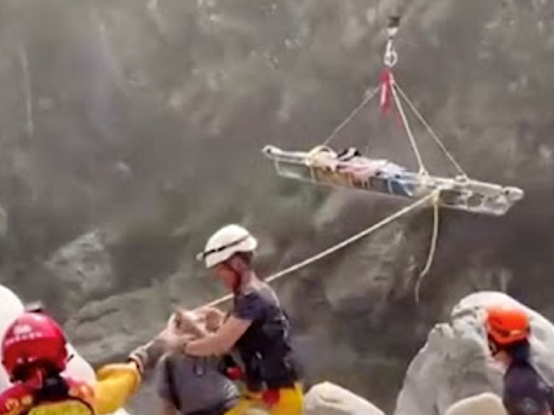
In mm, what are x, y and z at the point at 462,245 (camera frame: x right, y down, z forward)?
(2128, 438, 14699)

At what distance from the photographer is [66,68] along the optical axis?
1800 centimetres

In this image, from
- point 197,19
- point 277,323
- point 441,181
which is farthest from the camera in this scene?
point 197,19

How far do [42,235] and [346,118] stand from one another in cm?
440

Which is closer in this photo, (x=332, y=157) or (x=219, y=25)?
(x=332, y=157)

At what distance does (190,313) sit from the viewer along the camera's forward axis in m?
4.91

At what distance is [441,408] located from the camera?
8.60 meters

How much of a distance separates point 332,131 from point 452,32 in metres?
1.96

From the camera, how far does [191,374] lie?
6.55 metres

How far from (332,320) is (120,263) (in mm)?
3300

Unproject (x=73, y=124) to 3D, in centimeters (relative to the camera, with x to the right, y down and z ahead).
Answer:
(-278, -114, 1787)

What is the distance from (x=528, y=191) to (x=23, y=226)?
6.80 m

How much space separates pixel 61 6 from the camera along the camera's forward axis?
17.9 meters

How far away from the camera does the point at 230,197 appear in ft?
54.4

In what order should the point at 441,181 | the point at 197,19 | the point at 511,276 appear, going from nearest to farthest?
the point at 441,181 → the point at 511,276 → the point at 197,19

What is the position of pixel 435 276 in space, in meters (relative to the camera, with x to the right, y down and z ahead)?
(1.81, 0.79, 14.70)

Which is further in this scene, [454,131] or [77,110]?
[77,110]

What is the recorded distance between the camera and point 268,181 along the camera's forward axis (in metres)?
16.3

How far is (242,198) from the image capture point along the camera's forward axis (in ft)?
53.9

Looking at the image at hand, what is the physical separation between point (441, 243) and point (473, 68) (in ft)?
6.85

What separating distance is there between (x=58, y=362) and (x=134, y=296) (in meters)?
12.4

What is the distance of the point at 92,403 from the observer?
3977 millimetres
